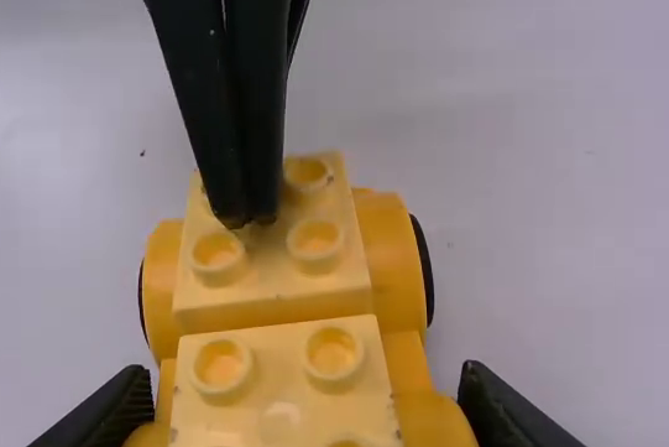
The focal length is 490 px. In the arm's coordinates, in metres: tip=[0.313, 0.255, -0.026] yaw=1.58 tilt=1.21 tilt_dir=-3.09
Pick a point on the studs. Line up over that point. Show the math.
Studs: at (317, 240)
Going straight down, the gripper lands at: (303, 391)
Error right in the image ≈ 0.005 m
Error up in the image ≈ 0.017 m
Image right, in the arm's axes = (cos(yaw), sin(yaw)) = (cos(1.58), sin(1.58)) = (-0.009, 1.000)
Image up, in the arm's axes = (-sin(yaw), cos(yaw)) = (-1.000, -0.009)
Move = error right × image right + error up × image up = 0.005 × (-0.009, 1.000) + 0.017 × (-1.000, -0.009) = (-0.017, 0.005) m
Target = tip + move = (0.313, 0.255) + (-0.017, 0.005) = (0.296, 0.260) m
Distance to move = √((-0.017)² + 0.005²) = 0.018 m
Already lined up (within 0.02 m)? 0.018 < 0.02, so yes
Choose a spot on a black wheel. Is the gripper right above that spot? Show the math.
Black wheel: at (424, 270)
Going straight down, the gripper lands at: (303, 391)
Error right in the image ≈ 0.027 m
Error up in the image ≈ 0.024 m
Image right, in the arm's axes = (cos(yaw), sin(yaw)) = (cos(1.58), sin(1.58)) = (-0.009, 1.000)
Image up, in the arm's axes = (-sin(yaw), cos(yaw)) = (-1.000, -0.009)
Move = error right × image right + error up × image up = 0.027 × (-0.009, 1.000) + 0.024 × (-1.000, -0.009) = (-0.024, 0.027) m
Target = tip + move = (0.313, 0.255) + (-0.024, 0.027) = (0.289, 0.282) m
Distance to move = √((-0.024)² + 0.027²) = 0.036 m
Lined up (within 0.02 m)? 0.036 ≥ 0.02, so no
